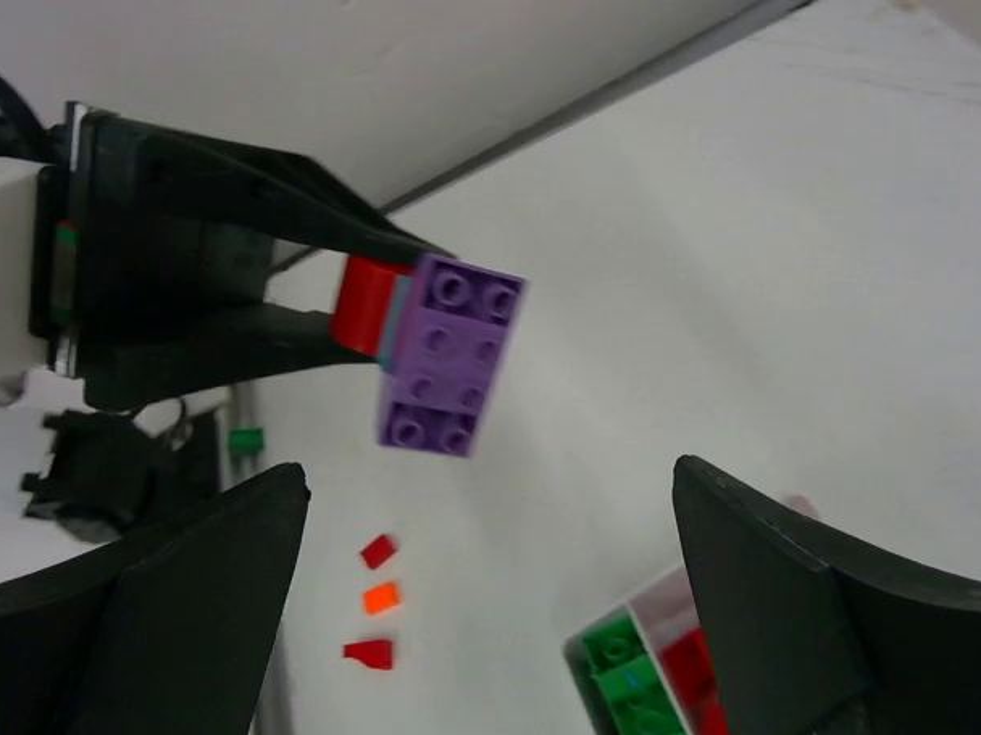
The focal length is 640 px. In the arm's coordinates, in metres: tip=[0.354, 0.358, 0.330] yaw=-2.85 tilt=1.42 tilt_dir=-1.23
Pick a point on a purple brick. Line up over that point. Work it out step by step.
Purple brick: at (460, 307)
Going straight down, the gripper lands at: (629, 642)
Error right in the picture ≈ -0.013 m
Error up in the picture ≈ 0.061 m
Picture right, in the arm's axes = (cos(yaw), sin(yaw)) = (cos(-2.85), sin(-2.85)) = (-0.958, -0.287)
Picture up, in the arm's axes = (-sin(yaw), cos(yaw)) = (0.287, -0.958)
Move = error right · picture right + error up · picture up = -0.013 · (-0.958, -0.287) + 0.061 · (0.287, -0.958) = (0.030, -0.055) m
Goal = tip + move = (0.354, 0.358) + (0.030, -0.055) = (0.384, 0.303) m
Distance to move = √(0.030² + (-0.055)²) = 0.063 m
Already lined up (within 0.02 m)? 0.063 ≥ 0.02, so no
